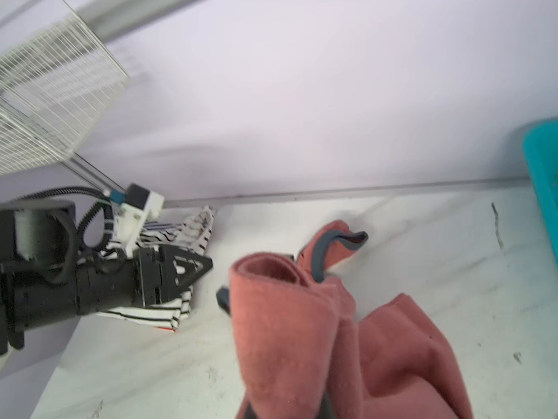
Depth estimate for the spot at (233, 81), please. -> about 40.2 centimeters
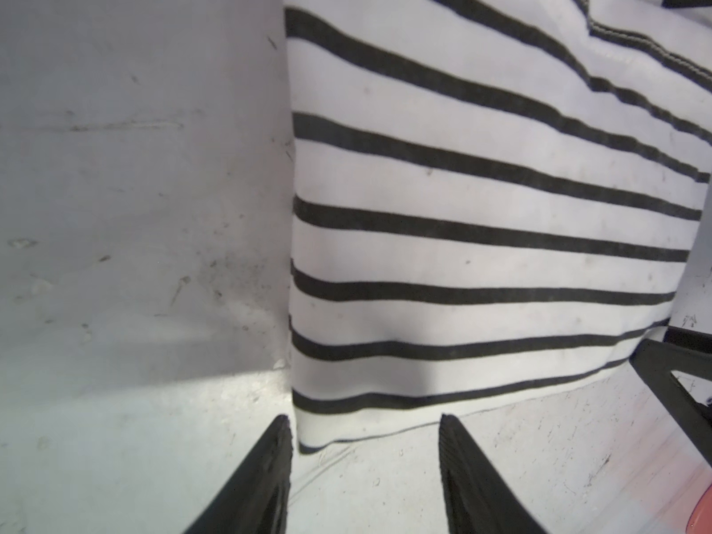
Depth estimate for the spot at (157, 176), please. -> about 8.5 centimeters
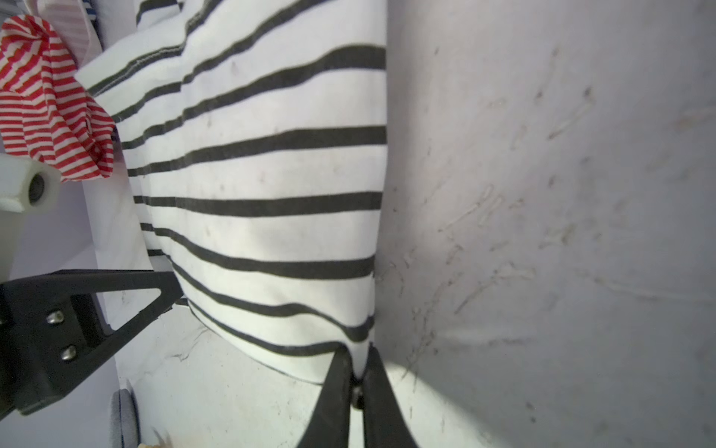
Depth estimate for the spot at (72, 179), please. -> about 28.9 centimeters
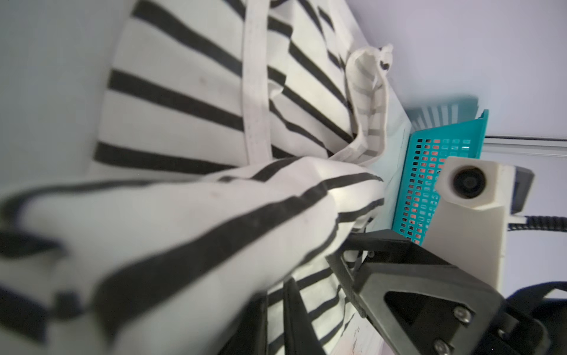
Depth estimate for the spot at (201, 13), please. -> about 6.9 centimeters
